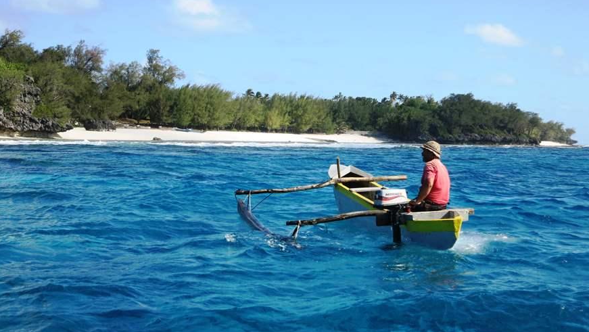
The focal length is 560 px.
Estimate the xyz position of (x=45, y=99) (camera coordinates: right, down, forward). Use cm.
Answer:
(-2327, -620, 5248)

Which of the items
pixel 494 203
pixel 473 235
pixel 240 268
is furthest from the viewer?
pixel 494 203

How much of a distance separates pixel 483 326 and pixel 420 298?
0.97 m

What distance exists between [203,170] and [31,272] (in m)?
18.0

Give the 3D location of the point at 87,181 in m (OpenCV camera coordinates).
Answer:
(-7.13, 0.54, 19.35)

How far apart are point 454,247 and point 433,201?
1.02 meters

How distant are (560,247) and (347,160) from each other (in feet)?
94.6

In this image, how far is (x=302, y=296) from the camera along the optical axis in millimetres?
7516

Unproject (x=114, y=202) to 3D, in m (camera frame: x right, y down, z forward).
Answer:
(-4.80, 0.98, 15.01)

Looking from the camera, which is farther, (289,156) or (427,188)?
(289,156)

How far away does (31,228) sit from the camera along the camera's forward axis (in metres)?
11.2

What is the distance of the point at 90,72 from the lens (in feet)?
220

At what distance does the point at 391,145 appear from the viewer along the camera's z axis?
2955 inches

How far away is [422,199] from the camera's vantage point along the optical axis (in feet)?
31.9

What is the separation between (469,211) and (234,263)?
4.13 m

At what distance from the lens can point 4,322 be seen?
6.26 metres

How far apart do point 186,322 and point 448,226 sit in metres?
4.74

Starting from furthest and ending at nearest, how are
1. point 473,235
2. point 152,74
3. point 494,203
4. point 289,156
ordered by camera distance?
point 152,74
point 289,156
point 494,203
point 473,235

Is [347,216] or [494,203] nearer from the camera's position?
[347,216]

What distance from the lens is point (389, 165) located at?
3399 centimetres

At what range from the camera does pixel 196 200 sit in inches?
632

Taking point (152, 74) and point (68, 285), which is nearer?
point (68, 285)

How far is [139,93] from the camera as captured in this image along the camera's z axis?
7002 centimetres
